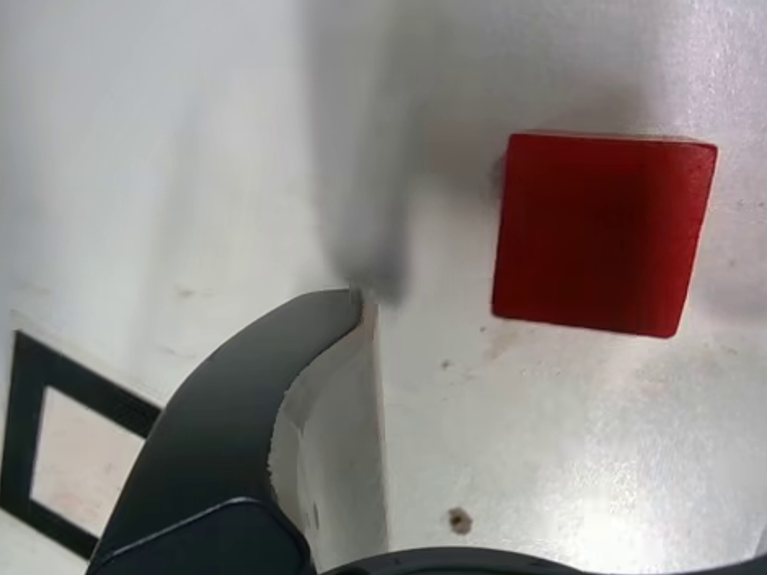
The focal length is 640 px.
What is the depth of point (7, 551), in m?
0.301
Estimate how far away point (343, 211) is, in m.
0.191
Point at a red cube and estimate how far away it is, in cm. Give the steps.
Position in the image: (601, 213)
Opposite edges: (501, 218), (697, 241)
Span in the image = √((697 − 501)² + (241 − 218)²) = 197 px
Physical span ≈ 4.2 cm
Distance = focal length × physical span / span in the image = 640 × 4.2 / 197 = 13.6 cm
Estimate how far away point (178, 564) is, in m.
0.068
